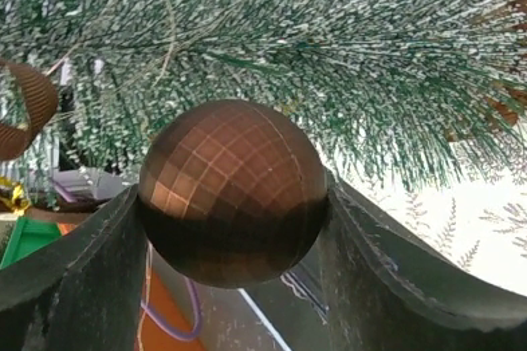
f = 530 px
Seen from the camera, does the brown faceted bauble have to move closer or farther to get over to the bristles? farther
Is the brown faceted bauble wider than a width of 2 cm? yes
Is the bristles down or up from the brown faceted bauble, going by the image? up
